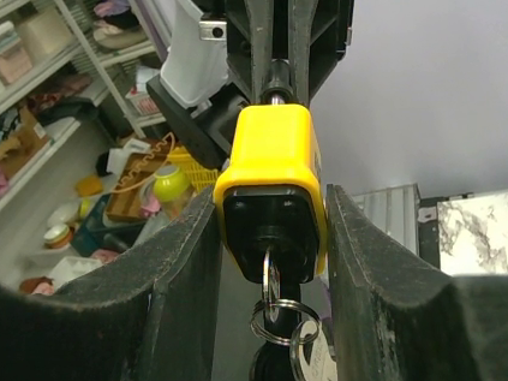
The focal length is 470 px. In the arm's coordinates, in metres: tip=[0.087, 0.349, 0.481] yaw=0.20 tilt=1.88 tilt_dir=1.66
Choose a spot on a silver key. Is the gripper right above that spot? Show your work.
Silver key: at (309, 357)
Where the gripper would land: (278, 194)
Gap right in the image: about 0.001 m
Gap up in the image: about -0.041 m
Image right, in the arm's axes = (cos(yaw), sin(yaw)) = (cos(0.20), sin(0.20)) = (0.980, 0.199)
Image up, in the arm's axes = (-sin(yaw), cos(yaw)) = (-0.199, 0.980)
Move = gap right * image right + gap up * image up = 0.001 * (0.980, 0.199) + (-0.041) * (-0.199, 0.980) = (0.009, -0.040) m
New position = tip + move = (0.087, 0.349) + (0.009, -0.040) = (0.096, 0.309) m
Length of the move = sqrt(0.009^2 + (-0.040)^2) = 0.041 m
Lined up (within 0.02 m)? 0.041 >= 0.02, so no
